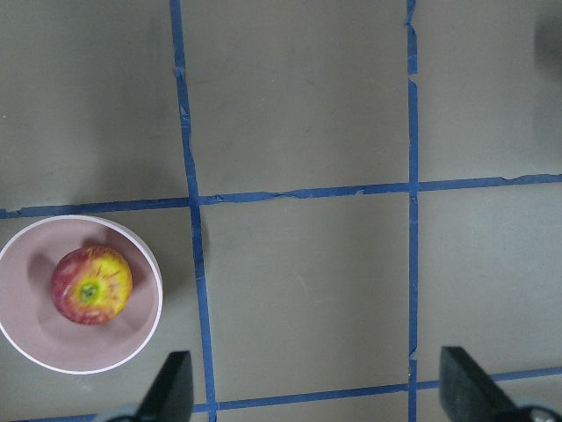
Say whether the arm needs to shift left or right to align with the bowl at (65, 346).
left
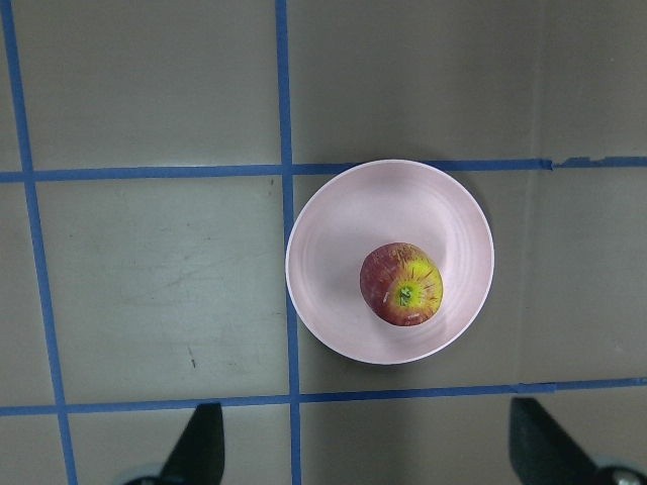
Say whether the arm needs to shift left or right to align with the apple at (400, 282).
right
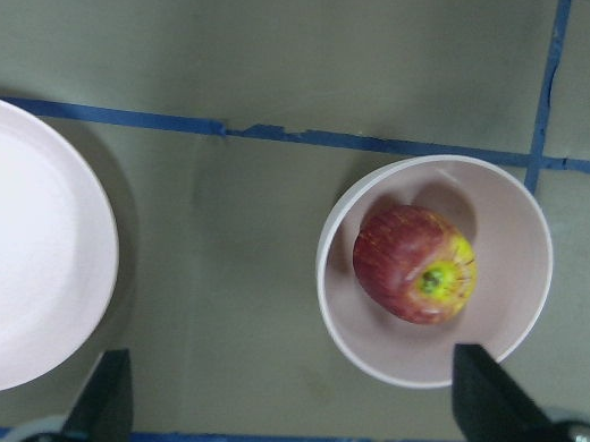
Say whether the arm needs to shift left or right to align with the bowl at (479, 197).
right
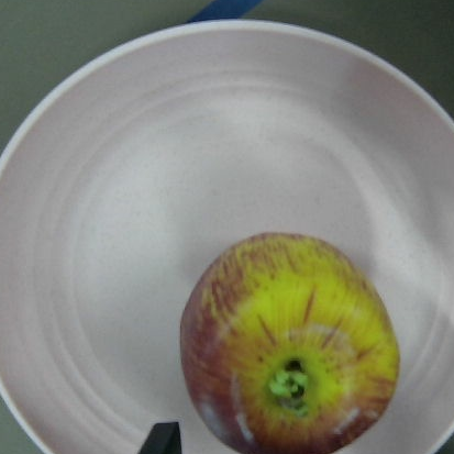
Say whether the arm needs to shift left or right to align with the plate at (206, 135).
left
